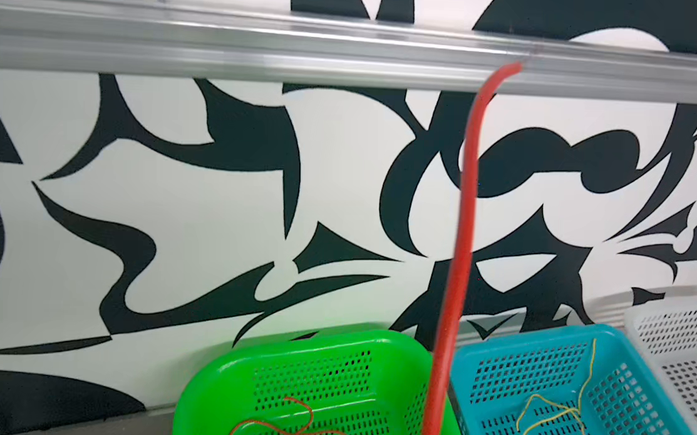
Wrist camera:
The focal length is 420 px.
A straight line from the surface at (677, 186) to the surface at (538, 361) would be 27.7 cm long.
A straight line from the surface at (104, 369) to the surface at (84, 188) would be 21.3 cm long.
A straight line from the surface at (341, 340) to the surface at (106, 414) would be 27.7 cm long.
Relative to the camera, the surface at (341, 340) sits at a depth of 46.8 cm.
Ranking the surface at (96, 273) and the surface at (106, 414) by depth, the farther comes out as the surface at (106, 414).
